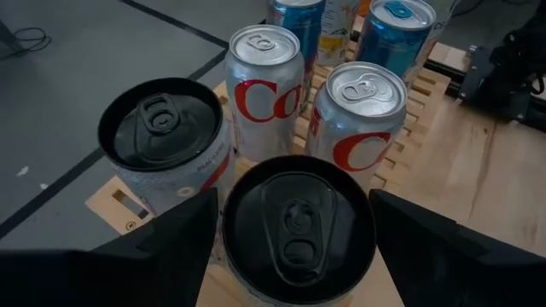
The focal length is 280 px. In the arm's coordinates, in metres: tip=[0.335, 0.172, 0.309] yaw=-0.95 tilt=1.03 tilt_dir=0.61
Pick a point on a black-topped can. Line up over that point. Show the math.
Black-topped can: at (297, 223)
Going straight down, the gripper lands at: (300, 204)
Offset right in the picture ≈ -0.002 m
Offset up in the picture ≈ -0.012 m
Picture right, in the arm's axes = (cos(yaw), sin(yaw)) = (cos(-0.95), sin(-0.95)) = (0.582, -0.813)
Picture up, in the arm's axes = (-sin(yaw), cos(yaw)) = (0.813, 0.582)
Move = offset right × picture right + offset up × picture up = -0.002 × (0.582, -0.813) + (-0.012) × (0.813, 0.582) = (-0.011, -0.005) m
Target = tip + move = (0.335, 0.172) + (-0.011, -0.005) = (0.324, 0.167) m
Length of the move = √((-0.011)² + (-0.005)²) = 0.012 m
Lined up before the move (within 0.02 m)? 0.012 < 0.02, so yes
